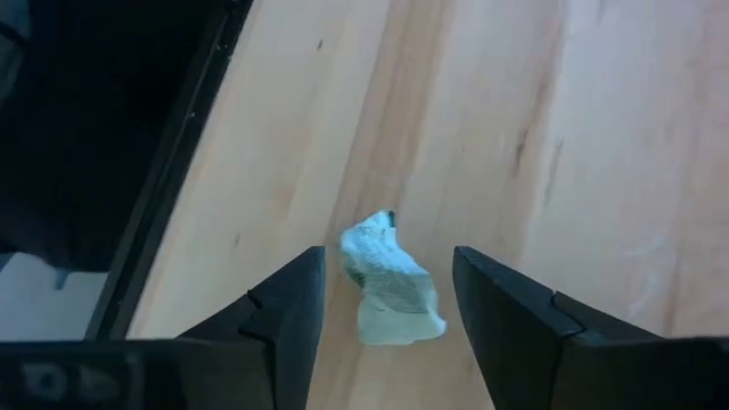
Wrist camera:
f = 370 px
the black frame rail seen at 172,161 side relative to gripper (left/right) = left
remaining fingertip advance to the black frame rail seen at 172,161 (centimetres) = 6.9
